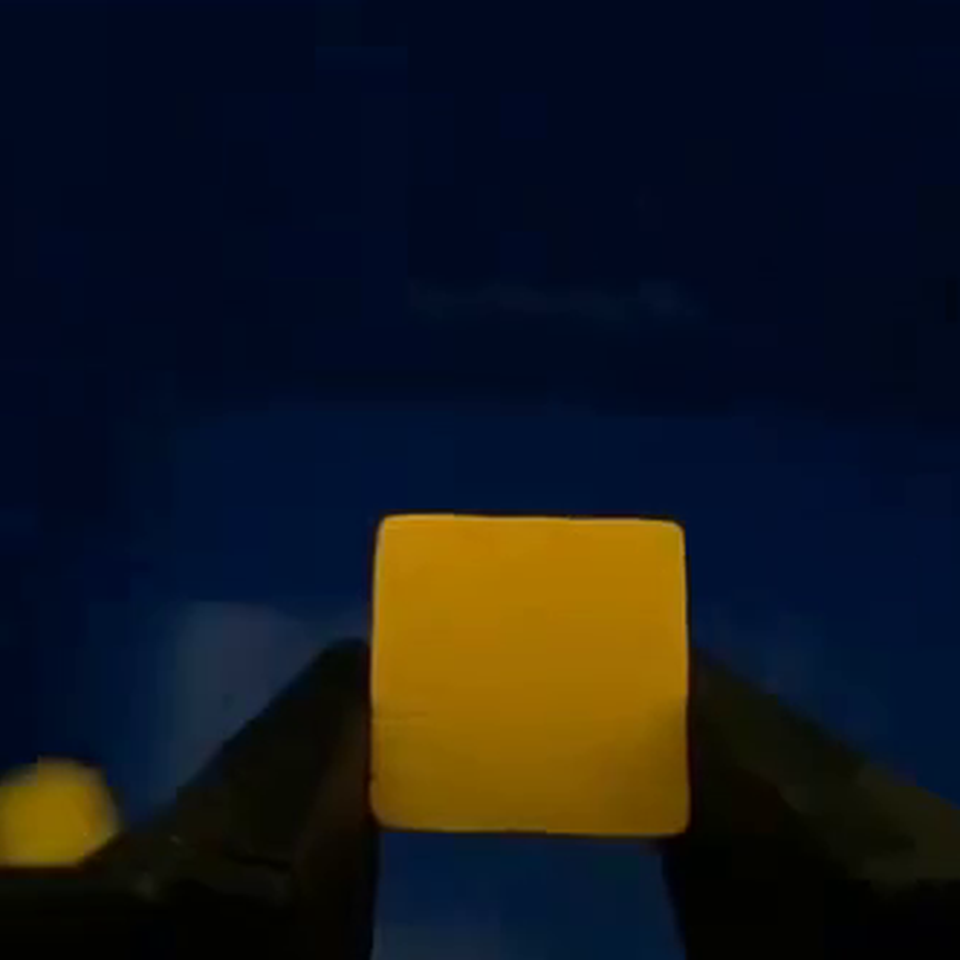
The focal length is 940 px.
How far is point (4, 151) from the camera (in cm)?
31.6
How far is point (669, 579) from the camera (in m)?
0.091
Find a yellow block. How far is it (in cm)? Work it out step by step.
Location: (533, 640)
Edges: (374, 675), (686, 675)
Size in pixels = 686 - 374 = 312 px
True size ≈ 3.0 cm
Distance from the camera = focal length · true size / size in pixels = 940 · 3.0 / 312 = 9.0 cm
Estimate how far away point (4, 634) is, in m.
0.330
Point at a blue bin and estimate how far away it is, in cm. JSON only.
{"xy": [180, 284], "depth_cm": 39.5}
